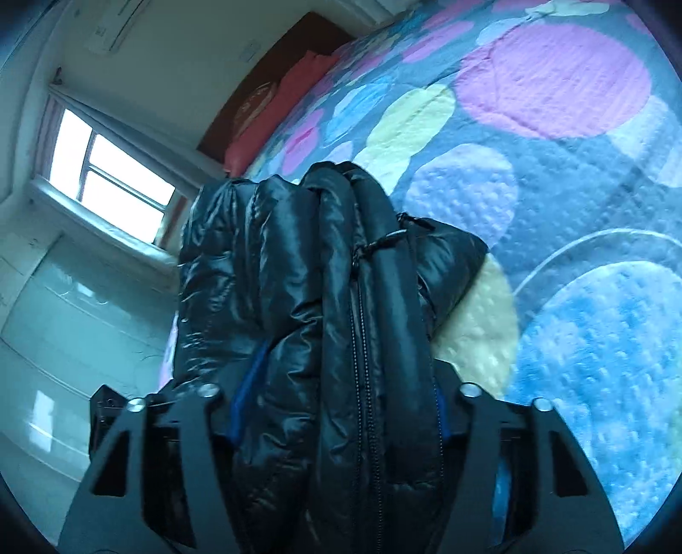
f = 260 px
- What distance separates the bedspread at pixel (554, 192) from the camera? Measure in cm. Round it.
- Roughly 8 cm from the viewpoint.
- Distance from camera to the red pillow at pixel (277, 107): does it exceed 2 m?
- no
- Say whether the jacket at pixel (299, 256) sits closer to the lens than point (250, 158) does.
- yes
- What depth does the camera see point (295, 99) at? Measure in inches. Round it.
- Around 42 in.
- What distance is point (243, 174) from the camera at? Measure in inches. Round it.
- Point (243, 174) sits about 51 in away.
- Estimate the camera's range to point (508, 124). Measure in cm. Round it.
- It's roughly 11 cm from the lens.
